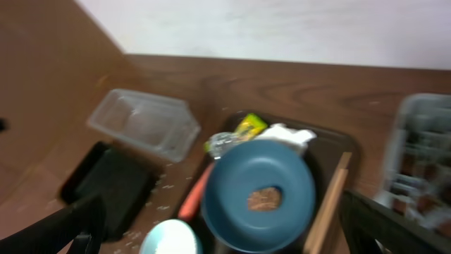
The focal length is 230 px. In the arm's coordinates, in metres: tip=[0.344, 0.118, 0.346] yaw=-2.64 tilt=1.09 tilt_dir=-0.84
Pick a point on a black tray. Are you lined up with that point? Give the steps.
Black tray: at (332, 143)
Where the gripper would land, going straight down: below the image
Offset right in the image: about 0.082 m
Offset up in the image: about 0.205 m
Image right, in the arm's axes = (cos(yaw), sin(yaw)) = (cos(-2.64), sin(-2.64)) = (-0.877, -0.481)
Image up, in the arm's axes = (-sin(yaw), cos(yaw)) = (0.481, -0.877)
Move = offset right * image right + offset up * image up = 0.082 * (-0.877, -0.481) + 0.205 * (0.481, -0.877) = (0.027, -0.219) m
New position = tip + move = (0.344, 0.118) + (0.027, -0.219) = (0.371, -0.101) m
Length of the move = sqrt(0.027^2 + (-0.219)^2) = 0.221 m
Lined up (within 0.02 m)? 0.221 >= 0.02, so no
